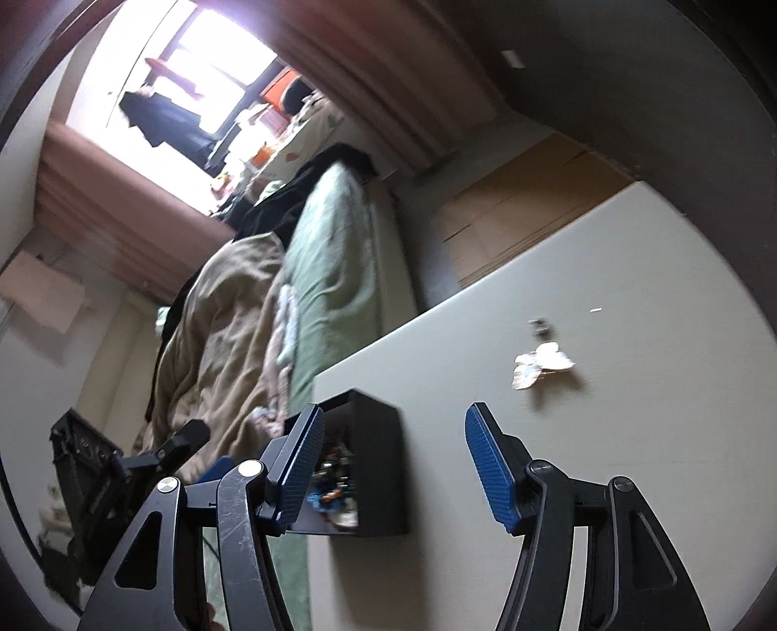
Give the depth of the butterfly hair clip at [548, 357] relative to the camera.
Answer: 7 inches
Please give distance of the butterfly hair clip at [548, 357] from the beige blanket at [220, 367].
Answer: 21 inches
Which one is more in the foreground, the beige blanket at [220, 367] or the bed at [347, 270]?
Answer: the beige blanket
